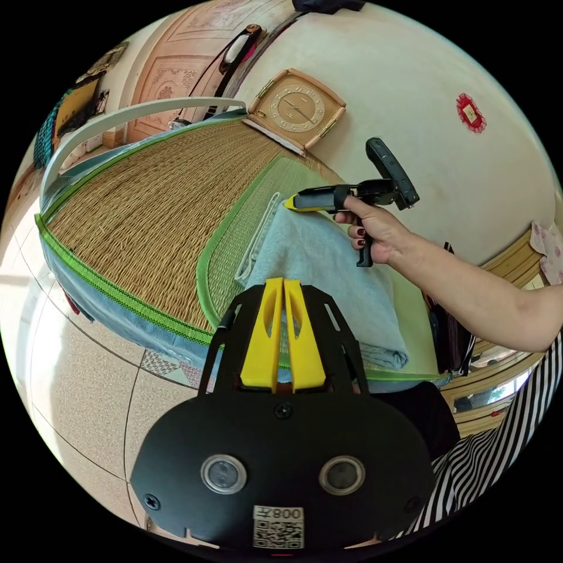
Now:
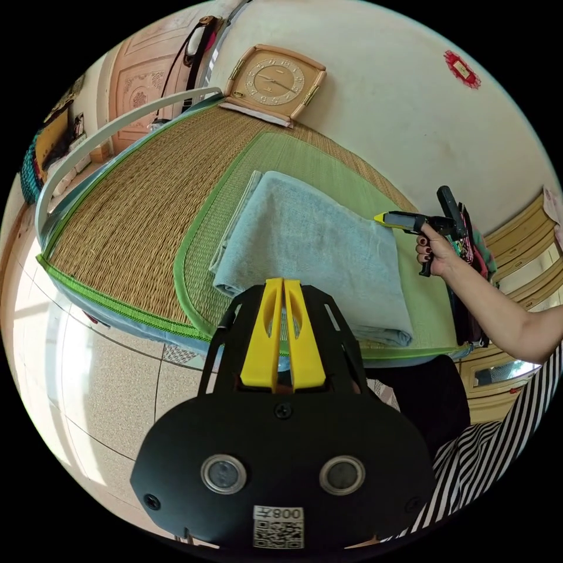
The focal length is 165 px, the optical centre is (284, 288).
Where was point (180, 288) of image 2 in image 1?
[203, 291]
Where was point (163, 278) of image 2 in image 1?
[184, 278]
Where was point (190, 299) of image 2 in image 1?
[213, 305]
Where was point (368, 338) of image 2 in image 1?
[369, 359]
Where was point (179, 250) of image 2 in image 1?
[203, 251]
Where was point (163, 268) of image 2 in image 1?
[185, 266]
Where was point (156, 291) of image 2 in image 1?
[174, 290]
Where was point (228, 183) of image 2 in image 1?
[252, 197]
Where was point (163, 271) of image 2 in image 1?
[184, 270]
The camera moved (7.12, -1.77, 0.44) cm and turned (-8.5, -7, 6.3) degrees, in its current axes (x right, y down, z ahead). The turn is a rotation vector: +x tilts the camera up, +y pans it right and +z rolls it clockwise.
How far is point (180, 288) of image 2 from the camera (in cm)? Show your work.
Match in image 1: (203, 291)
Lens distortion: too large to triangulate
Depth by eye ≈ 22.4 cm
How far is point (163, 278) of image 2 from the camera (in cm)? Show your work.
Match in image 1: (184, 278)
Lens distortion: too large to triangulate
Depth by eye ≈ 22.0 cm
